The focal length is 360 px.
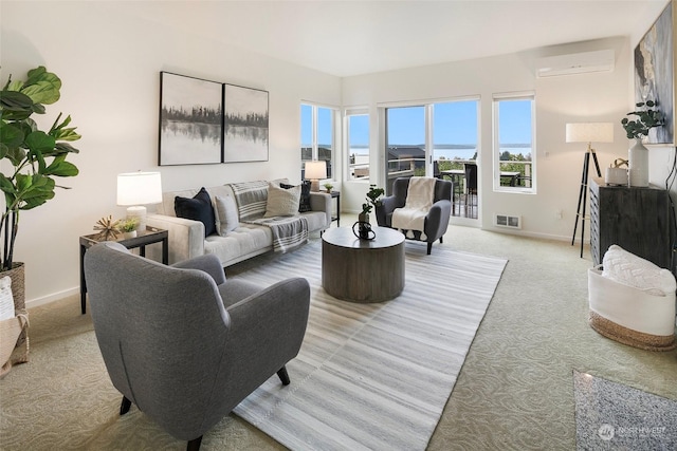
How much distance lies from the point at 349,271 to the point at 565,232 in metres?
3.81

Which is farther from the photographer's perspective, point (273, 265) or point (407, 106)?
point (407, 106)

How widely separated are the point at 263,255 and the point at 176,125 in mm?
1821

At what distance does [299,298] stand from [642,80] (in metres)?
4.17

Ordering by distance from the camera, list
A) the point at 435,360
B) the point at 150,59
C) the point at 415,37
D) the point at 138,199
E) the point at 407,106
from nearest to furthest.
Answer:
1. the point at 435,360
2. the point at 138,199
3. the point at 150,59
4. the point at 415,37
5. the point at 407,106

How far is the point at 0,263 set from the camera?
2.38 meters

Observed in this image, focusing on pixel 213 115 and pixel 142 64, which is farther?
pixel 213 115

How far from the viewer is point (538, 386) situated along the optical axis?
1.97 m

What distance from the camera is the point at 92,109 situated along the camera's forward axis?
3.31 meters

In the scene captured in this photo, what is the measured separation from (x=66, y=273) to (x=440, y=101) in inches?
220

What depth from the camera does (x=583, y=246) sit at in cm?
466

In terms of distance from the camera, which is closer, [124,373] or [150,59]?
[124,373]

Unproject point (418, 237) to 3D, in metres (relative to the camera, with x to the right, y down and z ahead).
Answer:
(1.01, 0.15, 4.54)

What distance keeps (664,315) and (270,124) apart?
483 cm

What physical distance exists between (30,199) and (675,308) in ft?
14.0

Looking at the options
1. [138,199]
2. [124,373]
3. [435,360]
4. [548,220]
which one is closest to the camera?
[124,373]

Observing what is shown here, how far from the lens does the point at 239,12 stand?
3.57 m

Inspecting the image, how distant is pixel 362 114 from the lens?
6.99 meters

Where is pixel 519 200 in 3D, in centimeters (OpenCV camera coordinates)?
(277, -39, 550)

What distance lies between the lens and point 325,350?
2363 millimetres

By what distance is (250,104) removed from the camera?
4902 millimetres

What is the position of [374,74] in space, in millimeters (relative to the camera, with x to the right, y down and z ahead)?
(665, -2758, 6559)

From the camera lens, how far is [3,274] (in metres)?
2.23
